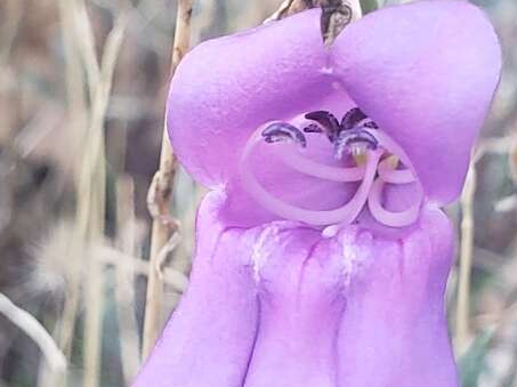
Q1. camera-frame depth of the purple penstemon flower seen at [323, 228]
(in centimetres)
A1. approximately 18.5 cm

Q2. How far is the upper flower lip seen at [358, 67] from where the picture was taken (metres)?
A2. approximately 0.170 m

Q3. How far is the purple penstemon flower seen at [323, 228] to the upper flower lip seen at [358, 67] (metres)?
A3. approximately 0.019 m

